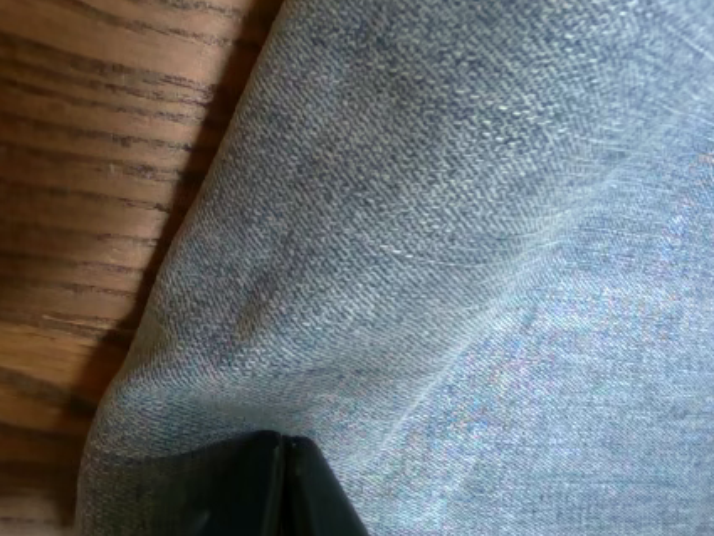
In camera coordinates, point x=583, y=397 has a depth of 4.8 inches.
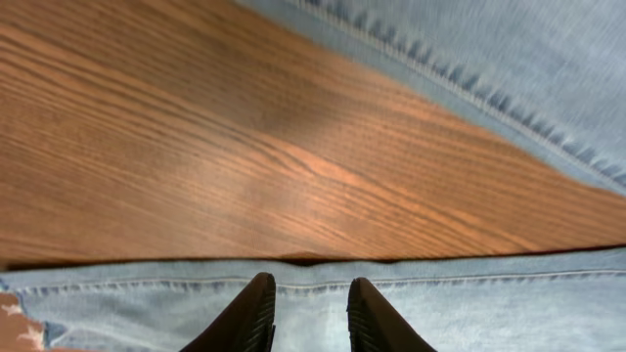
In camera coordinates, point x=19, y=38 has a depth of 6.3 inches.
